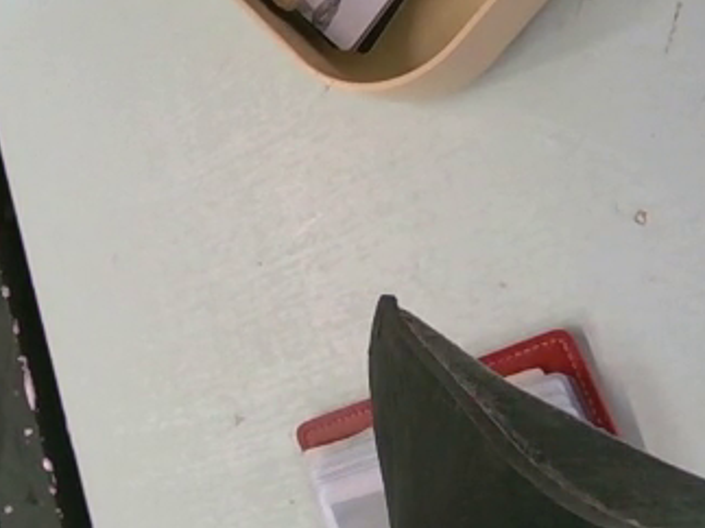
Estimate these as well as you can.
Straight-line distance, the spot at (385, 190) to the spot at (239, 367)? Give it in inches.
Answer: 3.5
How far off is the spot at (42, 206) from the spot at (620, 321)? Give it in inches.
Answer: 9.7
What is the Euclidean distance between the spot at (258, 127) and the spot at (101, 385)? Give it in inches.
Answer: 5.1
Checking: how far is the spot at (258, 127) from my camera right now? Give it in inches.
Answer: 14.1
